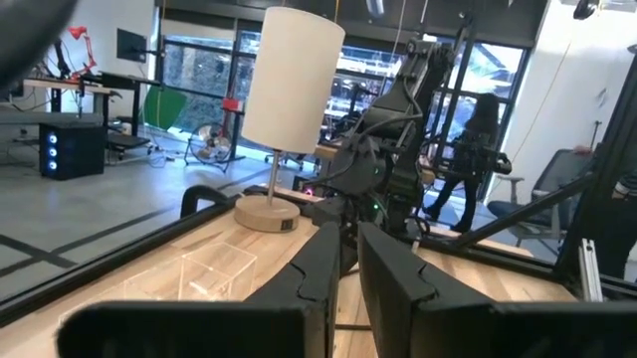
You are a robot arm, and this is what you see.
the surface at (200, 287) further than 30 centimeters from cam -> yes
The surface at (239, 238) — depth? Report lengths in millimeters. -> about 601 millimeters
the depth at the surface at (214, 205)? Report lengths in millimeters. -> about 699 millimeters
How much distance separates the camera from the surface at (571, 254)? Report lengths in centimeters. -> about 65 centimeters
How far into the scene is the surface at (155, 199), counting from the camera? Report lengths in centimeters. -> about 289 centimeters
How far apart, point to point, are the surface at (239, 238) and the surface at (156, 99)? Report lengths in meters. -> about 4.47 meters
